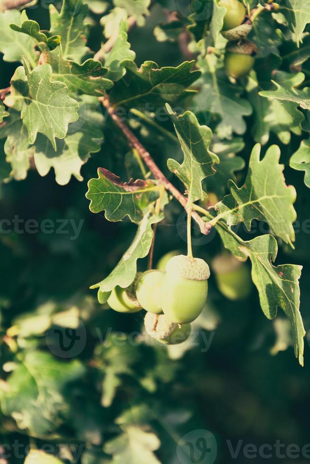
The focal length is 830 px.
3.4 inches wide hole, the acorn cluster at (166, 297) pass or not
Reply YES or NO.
YES

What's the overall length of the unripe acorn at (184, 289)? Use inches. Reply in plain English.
It comes to about 1.0 inches.

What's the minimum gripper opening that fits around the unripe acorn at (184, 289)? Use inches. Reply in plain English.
Somewhere near 0.7 inches.

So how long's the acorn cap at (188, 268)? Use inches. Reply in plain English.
Best guess, 0.6 inches.

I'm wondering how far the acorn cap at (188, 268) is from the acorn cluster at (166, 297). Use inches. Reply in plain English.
My estimate is 0.5 inches.

